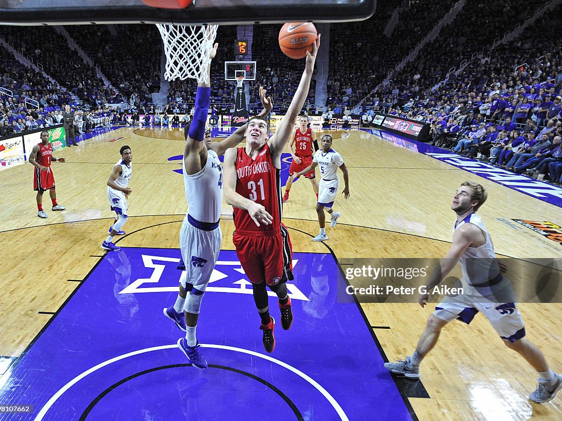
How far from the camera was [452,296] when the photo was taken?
12.6 ft

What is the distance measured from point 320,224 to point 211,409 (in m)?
4.55

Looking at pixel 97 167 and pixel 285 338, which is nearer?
pixel 285 338

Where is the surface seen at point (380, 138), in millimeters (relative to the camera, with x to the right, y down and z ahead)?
(5424, -3921, 23471)

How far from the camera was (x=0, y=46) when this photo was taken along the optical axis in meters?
29.3

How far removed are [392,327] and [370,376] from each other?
3.32ft

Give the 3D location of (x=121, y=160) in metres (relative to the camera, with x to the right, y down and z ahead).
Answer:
(-2.61, -0.81, 7.04)

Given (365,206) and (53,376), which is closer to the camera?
(53,376)

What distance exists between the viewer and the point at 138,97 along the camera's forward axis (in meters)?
33.9

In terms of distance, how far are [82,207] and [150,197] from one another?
1.55 metres

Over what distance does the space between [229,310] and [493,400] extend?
116 inches

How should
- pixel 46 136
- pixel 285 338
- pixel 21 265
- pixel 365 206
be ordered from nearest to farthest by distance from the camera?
pixel 285 338
pixel 21 265
pixel 46 136
pixel 365 206

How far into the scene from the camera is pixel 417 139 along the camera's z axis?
72.6 feet

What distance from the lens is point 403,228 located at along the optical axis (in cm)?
851

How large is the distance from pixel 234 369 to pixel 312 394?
0.80 metres

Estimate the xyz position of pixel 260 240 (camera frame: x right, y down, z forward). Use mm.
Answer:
(-180, 267, 3845)

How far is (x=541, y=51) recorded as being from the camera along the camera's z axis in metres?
24.0

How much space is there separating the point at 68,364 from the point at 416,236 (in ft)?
19.8

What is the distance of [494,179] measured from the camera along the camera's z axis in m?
13.1

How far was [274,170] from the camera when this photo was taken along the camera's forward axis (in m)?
3.87

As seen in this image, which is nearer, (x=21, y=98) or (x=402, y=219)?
(x=402, y=219)

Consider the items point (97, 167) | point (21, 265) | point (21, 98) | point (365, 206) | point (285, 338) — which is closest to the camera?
point (285, 338)

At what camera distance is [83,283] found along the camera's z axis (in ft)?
19.1
